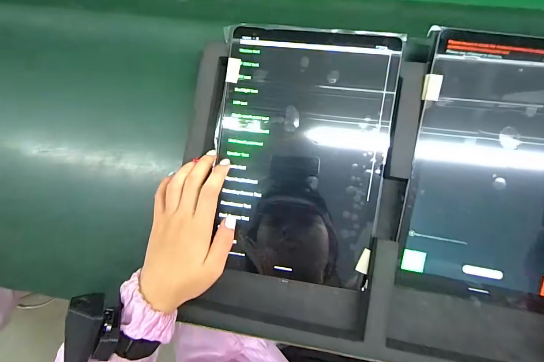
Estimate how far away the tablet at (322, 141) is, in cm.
32.9
